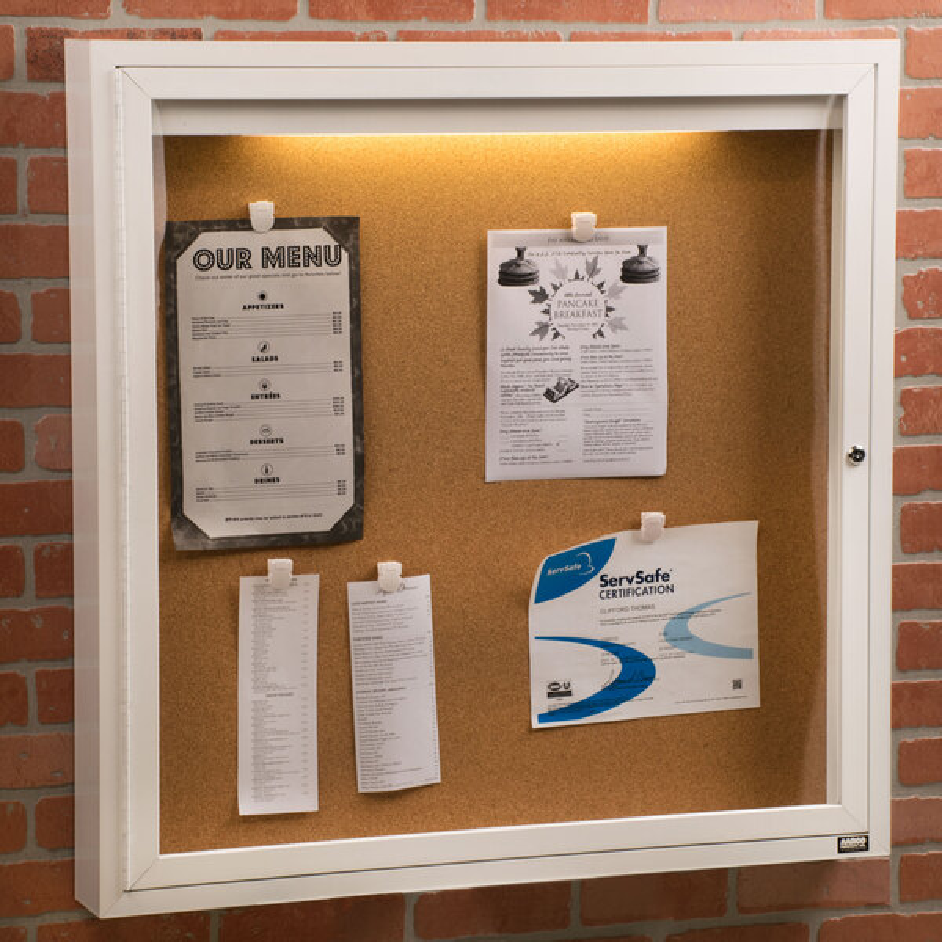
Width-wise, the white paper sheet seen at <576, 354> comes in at 0.2m.
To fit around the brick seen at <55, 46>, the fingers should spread 0.2m.
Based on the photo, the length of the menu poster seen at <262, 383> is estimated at 0.3m.
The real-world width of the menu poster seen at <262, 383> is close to 0.2m.
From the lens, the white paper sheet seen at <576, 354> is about 1.8m away.
